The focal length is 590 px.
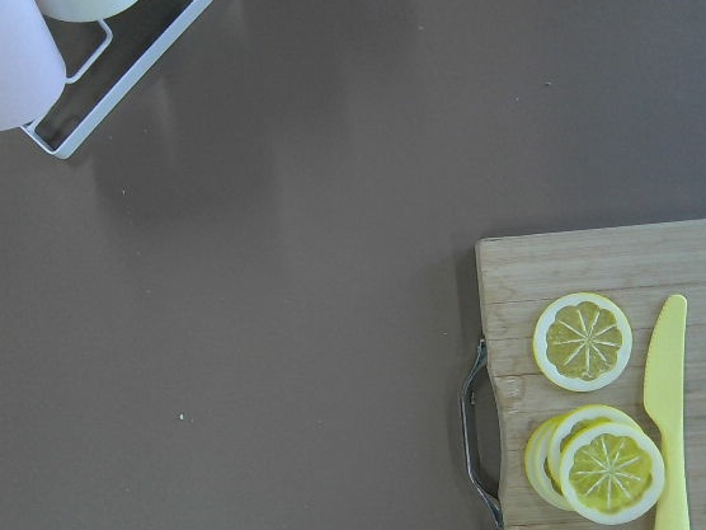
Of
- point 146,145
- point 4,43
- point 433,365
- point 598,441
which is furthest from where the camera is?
point 146,145

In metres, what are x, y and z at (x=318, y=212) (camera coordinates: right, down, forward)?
(-0.023, -0.034, 0.389)

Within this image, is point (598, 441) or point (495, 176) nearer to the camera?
point (598, 441)

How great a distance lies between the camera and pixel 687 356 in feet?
1.155

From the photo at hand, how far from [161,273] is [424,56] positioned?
0.225 m

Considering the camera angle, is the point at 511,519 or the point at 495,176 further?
the point at 495,176

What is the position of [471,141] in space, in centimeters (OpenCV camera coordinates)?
(7.7, -8.0, 38.7)

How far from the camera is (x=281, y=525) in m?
0.372

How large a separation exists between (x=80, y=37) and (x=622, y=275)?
0.385 meters

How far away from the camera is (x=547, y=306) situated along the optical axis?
35.7 centimetres

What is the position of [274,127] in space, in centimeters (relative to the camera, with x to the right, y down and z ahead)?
(-5.2, -9.1, 39.5)

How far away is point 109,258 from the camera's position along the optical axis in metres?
0.394

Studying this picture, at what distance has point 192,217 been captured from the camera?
39.3 cm

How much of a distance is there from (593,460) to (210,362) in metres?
0.241

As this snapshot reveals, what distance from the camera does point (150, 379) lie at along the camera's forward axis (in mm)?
385

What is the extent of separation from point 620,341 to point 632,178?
4.16 inches

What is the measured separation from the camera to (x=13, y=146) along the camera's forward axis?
0.405 metres

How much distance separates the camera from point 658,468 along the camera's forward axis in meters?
0.332

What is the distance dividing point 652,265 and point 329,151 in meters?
0.214

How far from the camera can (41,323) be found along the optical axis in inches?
15.48

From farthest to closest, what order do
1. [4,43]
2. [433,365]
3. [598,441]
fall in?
1. [433,365]
2. [598,441]
3. [4,43]

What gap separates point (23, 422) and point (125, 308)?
0.332ft
